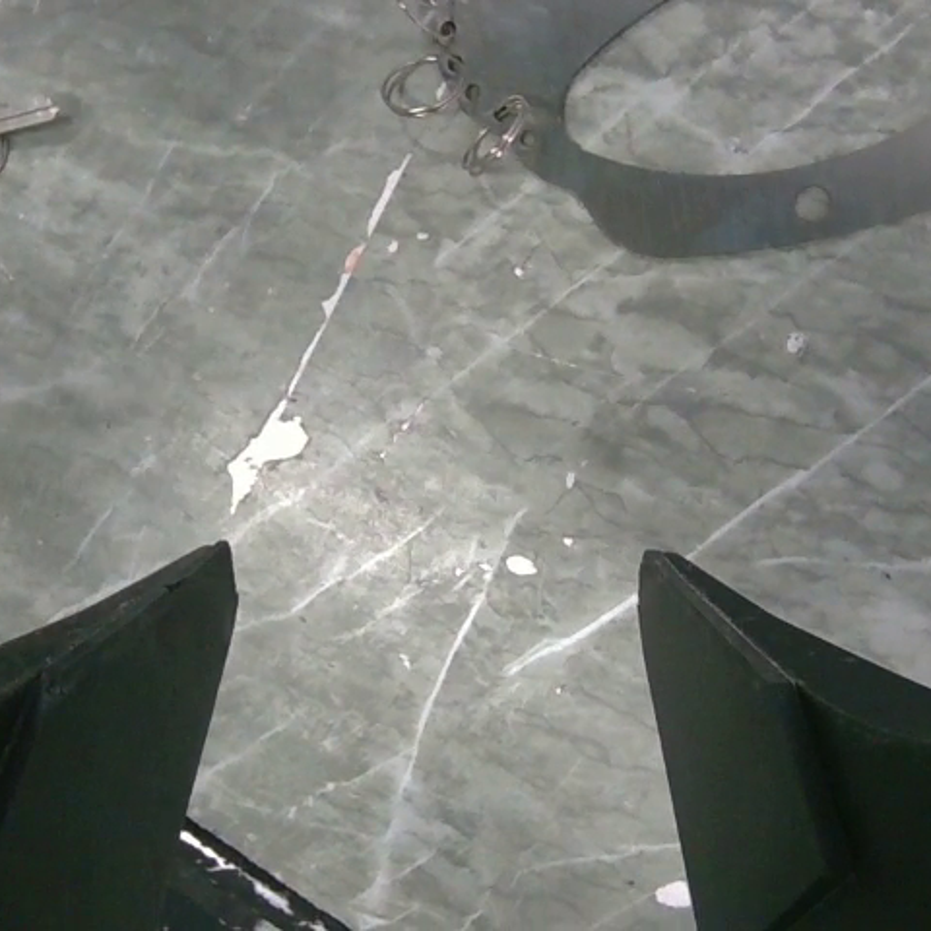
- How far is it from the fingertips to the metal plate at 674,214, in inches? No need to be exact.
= 5
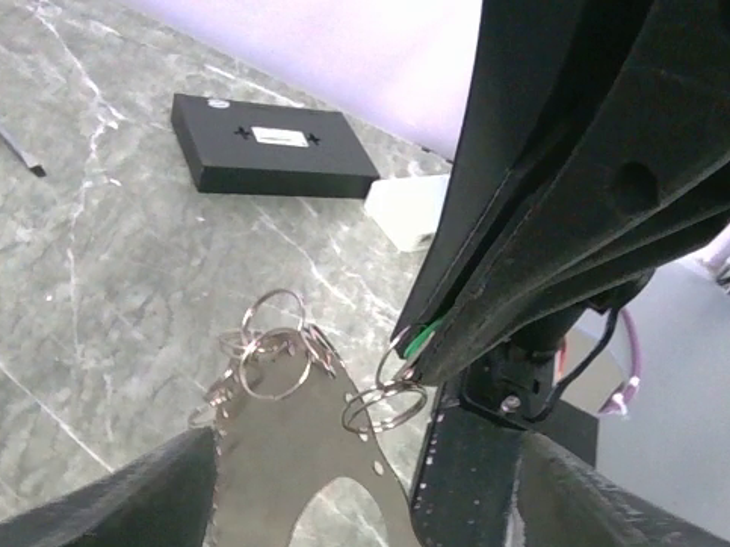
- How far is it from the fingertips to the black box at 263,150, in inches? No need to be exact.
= 18
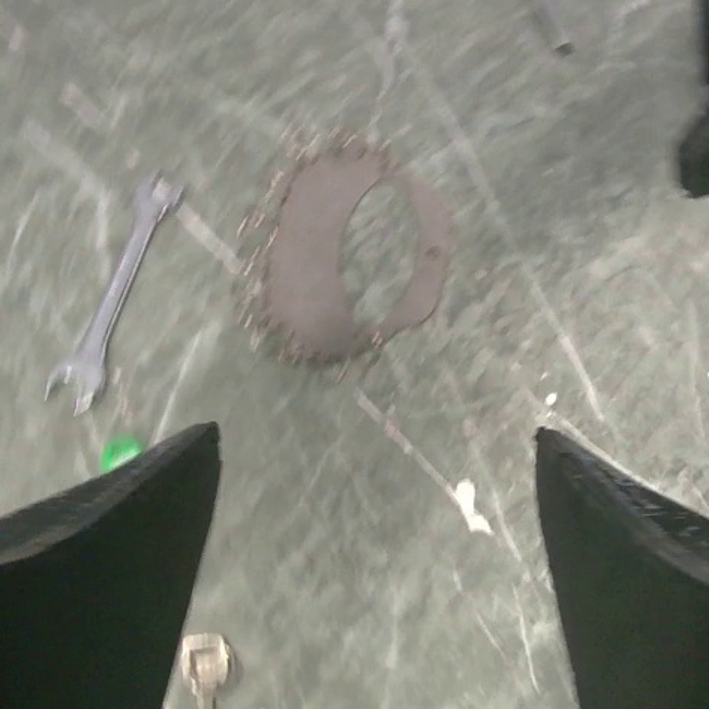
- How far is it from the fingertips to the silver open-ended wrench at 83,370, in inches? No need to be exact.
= 12
